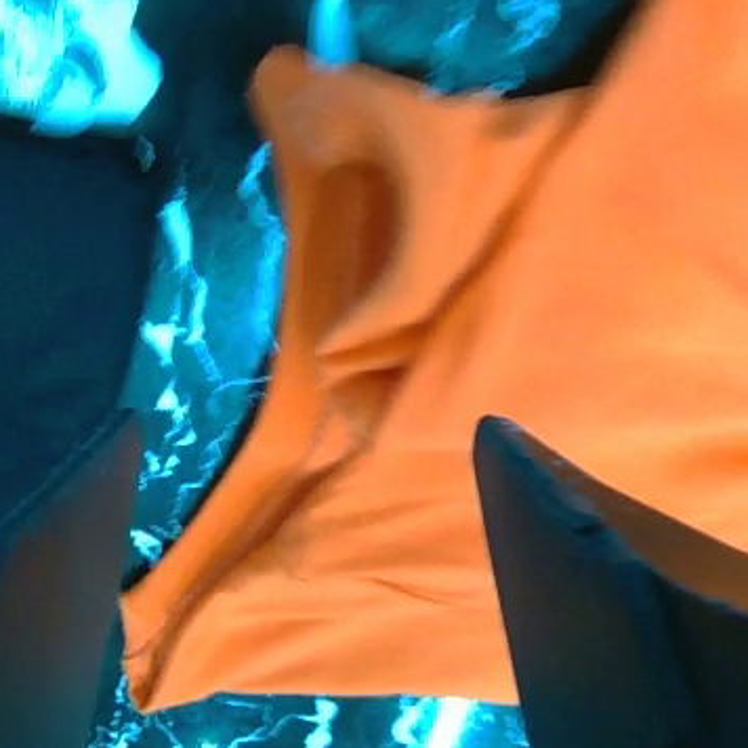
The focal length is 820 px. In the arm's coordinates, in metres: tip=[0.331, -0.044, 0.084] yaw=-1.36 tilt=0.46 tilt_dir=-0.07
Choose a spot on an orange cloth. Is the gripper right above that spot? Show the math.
Orange cloth: pixel (700, 265)
Where the gripper would land: (271, 283)
Gap right in the image ≈ 0.108 m
Gap up in the image ≈ 0.011 m
Image right, in the arm's axes = (cos(yaw), sin(yaw)) = (cos(-1.36), sin(-1.36)) = (0.209, -0.978)
Image up, in the arm's axes = (-sin(yaw), cos(yaw)) = (0.978, 0.209)
Move = gap right × image right + gap up × image up = 0.108 × (0.209, -0.978) + 0.011 × (0.978, 0.209) = (0.033, -0.103) m
New position = tip + move = (0.331, -0.044) + (0.033, -0.103) = (0.364, -0.147) m
Length of the move = √(0.033² + (-0.103)²) = 0.108 m
Lined up (within 0.02 m)? 0.108 ≥ 0.02, so no
